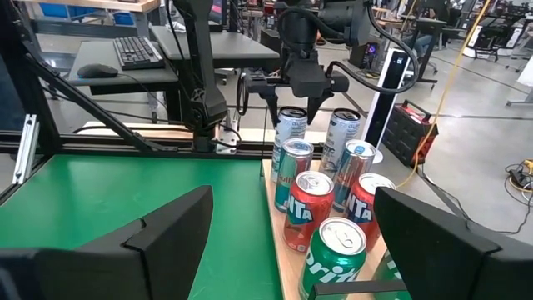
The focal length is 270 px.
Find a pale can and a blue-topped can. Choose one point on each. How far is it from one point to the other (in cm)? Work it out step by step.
Pale can: pixel (291, 127), depth ≈ 50.1 cm
Blue-topped can: pixel (360, 150), depth ≈ 46.0 cm
Gap in the image plane ≈ 12.1 cm
Depth gap = 50.1 - 46.0 = 4.1 cm
Straight-line distance = sqrt(gap in the image plane^2 + depth gap^2) = sqrt(12.1^2 + 4.1^2) = 12.8 cm
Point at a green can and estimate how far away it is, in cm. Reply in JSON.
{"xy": [387, 273], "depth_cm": 33.9}
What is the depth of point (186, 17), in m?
0.538
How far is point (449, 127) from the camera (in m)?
3.226
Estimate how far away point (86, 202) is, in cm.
53.2
